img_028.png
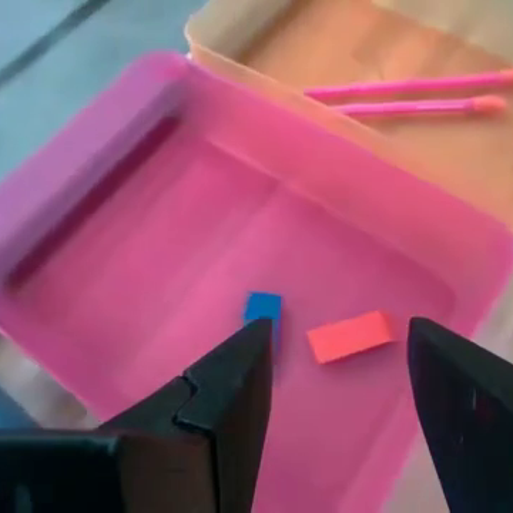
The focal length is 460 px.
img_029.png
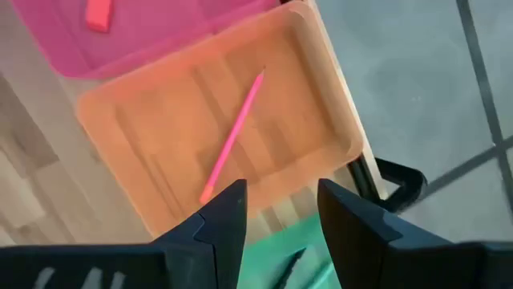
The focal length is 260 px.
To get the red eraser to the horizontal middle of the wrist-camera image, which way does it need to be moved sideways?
right
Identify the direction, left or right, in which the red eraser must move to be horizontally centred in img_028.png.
left
